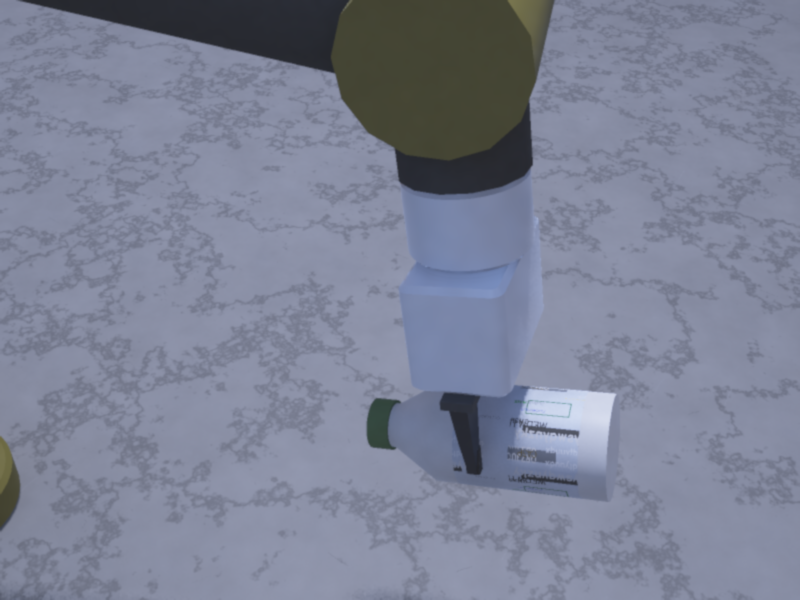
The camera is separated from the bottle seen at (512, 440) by 50.2 cm.
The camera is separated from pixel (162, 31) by 42.1 cm.
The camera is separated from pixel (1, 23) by 139.2 cm.
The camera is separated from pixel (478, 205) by 43.4 cm.
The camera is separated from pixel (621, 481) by 75.4 cm.
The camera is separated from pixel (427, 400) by 53.0 cm.
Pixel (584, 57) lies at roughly 137.0 cm from the camera.
